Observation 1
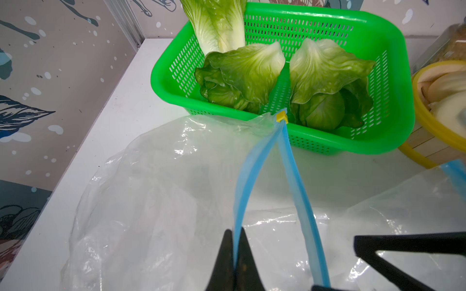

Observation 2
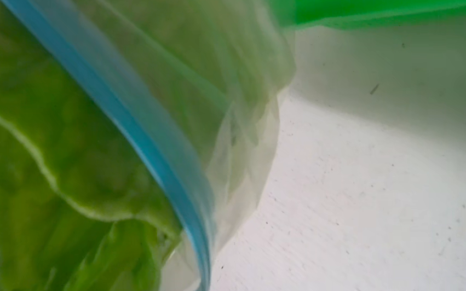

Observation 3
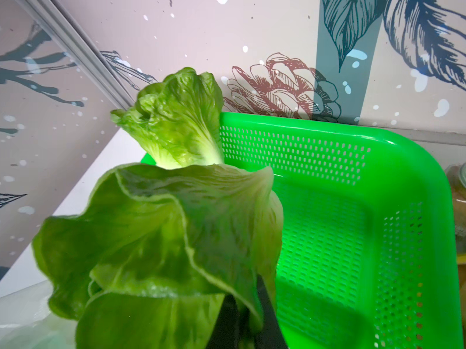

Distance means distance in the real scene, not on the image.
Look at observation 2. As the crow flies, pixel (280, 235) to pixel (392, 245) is 9.1 centimetres.
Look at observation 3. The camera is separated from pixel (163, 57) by 45.7 centimetres.
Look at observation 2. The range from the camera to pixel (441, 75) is 23.4 centimetres.
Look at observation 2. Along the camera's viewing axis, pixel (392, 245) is 24.0 centimetres out.
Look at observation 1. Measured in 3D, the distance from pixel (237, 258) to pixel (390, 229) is 28.0 centimetres.
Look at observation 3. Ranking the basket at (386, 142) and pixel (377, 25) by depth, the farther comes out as pixel (377, 25).
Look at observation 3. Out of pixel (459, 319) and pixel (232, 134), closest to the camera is pixel (459, 319).
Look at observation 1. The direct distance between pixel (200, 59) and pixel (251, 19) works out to 13.6 centimetres.
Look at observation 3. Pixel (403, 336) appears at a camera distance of 16.0 centimetres.
